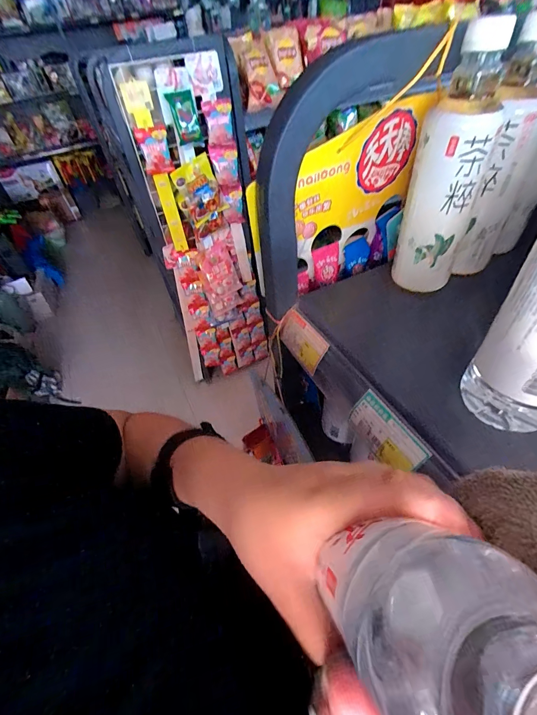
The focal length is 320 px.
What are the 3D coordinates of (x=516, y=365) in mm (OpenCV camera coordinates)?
(156, 5, 203)

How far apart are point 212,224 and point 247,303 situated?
42.3 cm

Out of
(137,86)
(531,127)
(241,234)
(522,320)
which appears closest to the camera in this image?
(522,320)

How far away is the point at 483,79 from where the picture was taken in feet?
0.813

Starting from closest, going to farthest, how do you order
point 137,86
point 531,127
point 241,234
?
point 531,127 < point 137,86 < point 241,234

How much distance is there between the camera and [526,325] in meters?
0.190

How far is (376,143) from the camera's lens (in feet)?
1.060

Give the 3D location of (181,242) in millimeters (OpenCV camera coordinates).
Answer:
(-364, -481, 1349)

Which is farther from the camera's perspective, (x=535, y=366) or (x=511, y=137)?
(x=511, y=137)

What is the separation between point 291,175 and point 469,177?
15.4cm

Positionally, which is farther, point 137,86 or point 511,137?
point 137,86

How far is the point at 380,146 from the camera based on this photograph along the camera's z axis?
33.0 cm

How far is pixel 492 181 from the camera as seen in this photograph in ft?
1.010

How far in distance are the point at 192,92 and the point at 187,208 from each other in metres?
0.347

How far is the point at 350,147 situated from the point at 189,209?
1.023 metres

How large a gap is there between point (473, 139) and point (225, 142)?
1.144m

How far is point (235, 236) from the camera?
139.5cm

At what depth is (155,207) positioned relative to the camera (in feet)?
4.167

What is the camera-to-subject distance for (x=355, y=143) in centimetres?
30.9

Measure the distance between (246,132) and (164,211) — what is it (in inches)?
16.22

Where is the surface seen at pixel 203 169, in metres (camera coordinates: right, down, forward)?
(-0.239, -0.697, 1.197)

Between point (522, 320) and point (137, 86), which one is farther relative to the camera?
point (137, 86)

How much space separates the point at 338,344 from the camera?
32.7 cm
